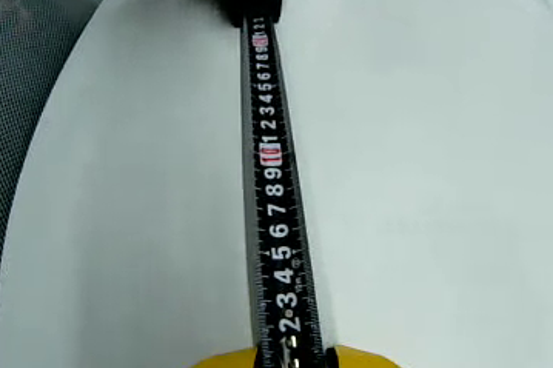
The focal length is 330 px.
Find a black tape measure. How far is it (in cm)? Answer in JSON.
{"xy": [290, 342], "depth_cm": 11.1}
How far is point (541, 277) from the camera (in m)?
0.127
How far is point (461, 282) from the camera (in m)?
0.130
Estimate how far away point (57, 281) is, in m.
0.136
